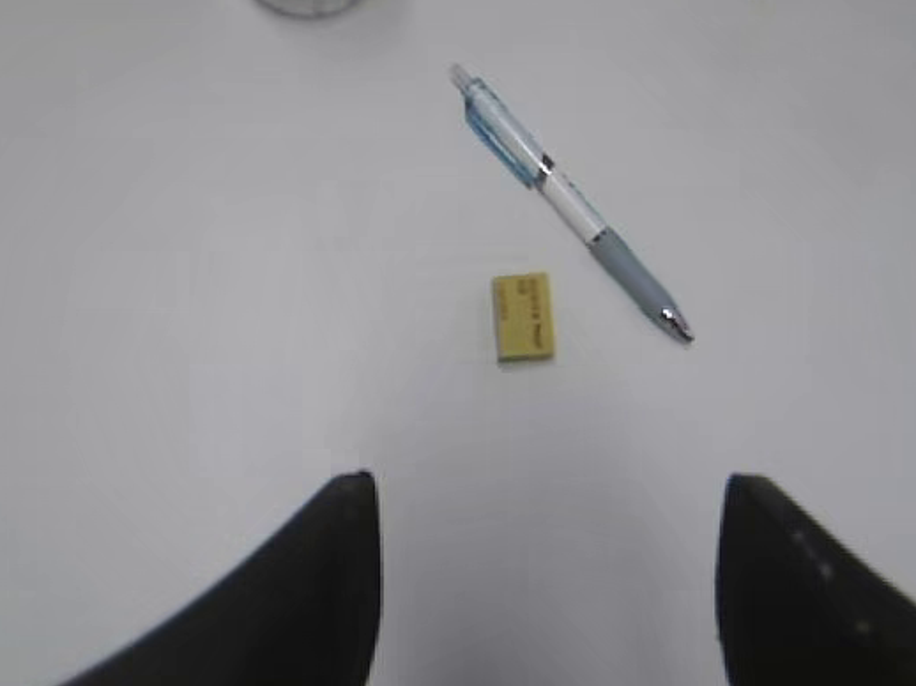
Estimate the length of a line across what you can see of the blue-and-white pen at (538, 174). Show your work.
Actual size ≈ 14.6 cm
Edges: (451, 74), (686, 344)
Size in the image = sqrt((686 - 451)^2 + (344 - 74)^2) = 358 px
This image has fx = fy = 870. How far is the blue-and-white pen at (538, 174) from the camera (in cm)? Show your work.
Depth = focal length * actual size / size in the image = 870 * 14.6 / 358 = 35.5 cm
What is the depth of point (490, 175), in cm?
35.2
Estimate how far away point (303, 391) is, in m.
0.319
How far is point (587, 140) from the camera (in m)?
0.362
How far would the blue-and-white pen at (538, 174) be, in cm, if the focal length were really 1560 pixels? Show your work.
Depth = focal length * actual size / size in the image = 1560 * 14.6 / 358 = 63.6 cm
